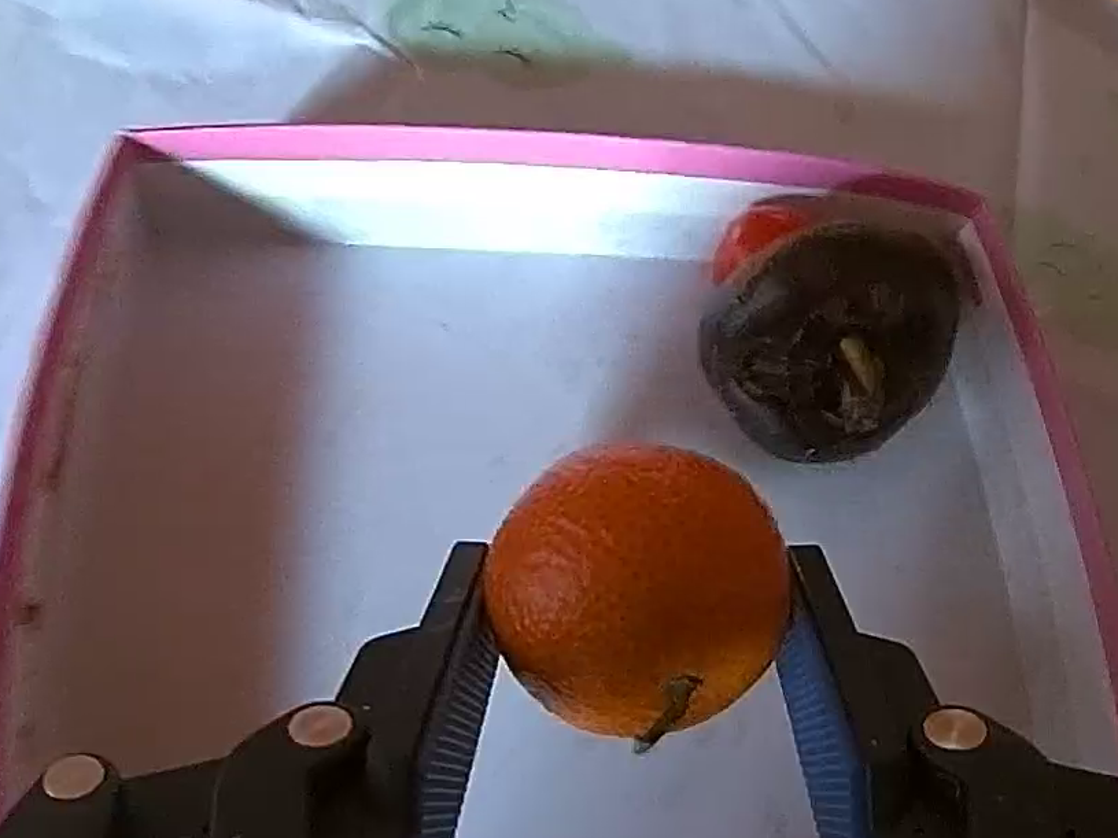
1. How wide is the orange at (637,590), for grasping purposes?
3.7 cm.
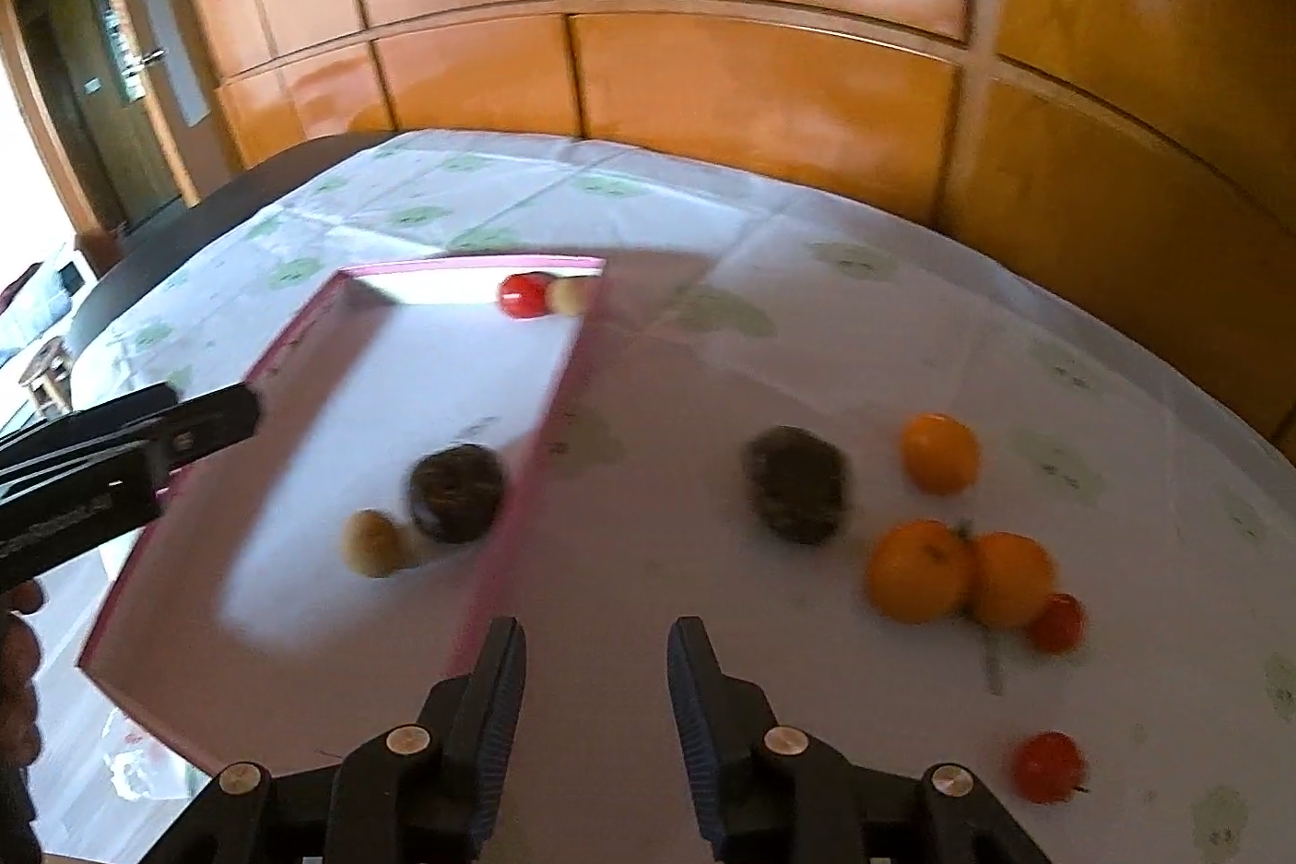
2. How wide is the dark fruit at (456,489), for grasping purposes?
3.7 cm.
